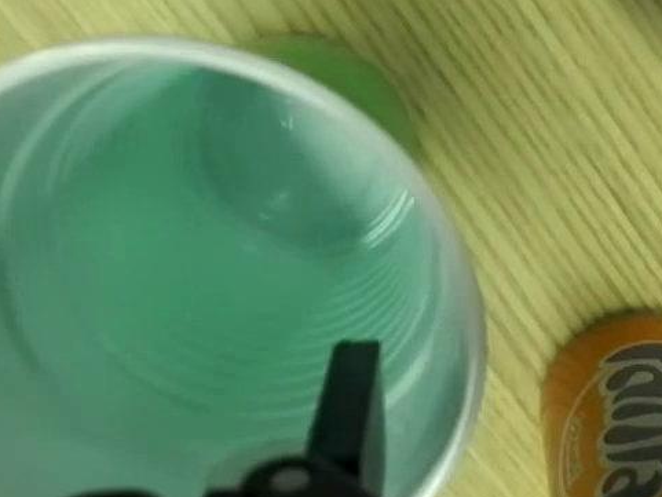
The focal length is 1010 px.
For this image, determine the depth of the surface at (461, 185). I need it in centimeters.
About 26.5 centimeters.
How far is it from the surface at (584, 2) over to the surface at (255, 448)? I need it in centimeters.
About 13.4 centimeters.
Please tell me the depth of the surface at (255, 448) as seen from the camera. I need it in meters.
About 0.199 meters.
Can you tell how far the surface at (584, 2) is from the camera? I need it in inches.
About 9.6 inches.
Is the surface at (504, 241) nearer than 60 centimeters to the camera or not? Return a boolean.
True
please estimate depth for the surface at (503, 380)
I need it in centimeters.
About 28.3 centimeters.
